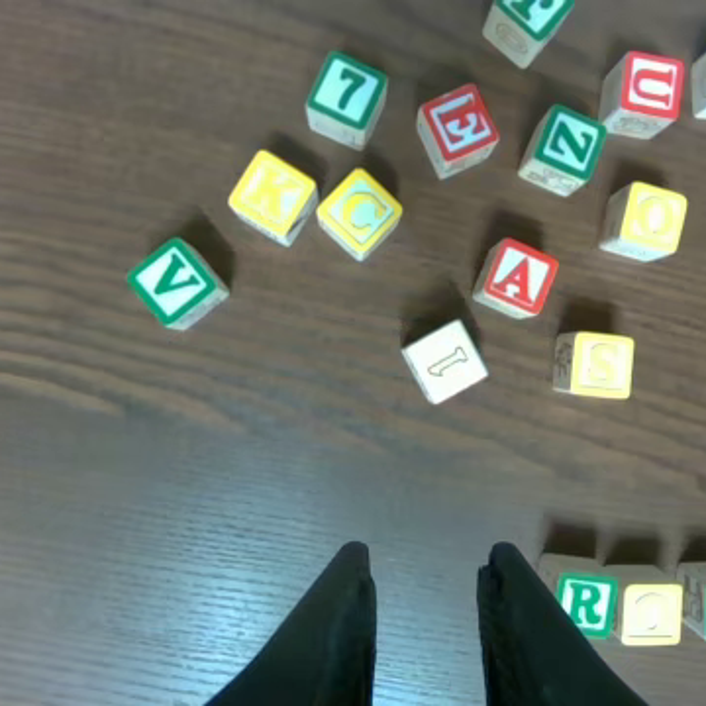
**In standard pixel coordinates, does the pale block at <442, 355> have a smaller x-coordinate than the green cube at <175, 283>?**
no

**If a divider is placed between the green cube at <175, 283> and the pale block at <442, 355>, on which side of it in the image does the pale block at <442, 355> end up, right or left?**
right

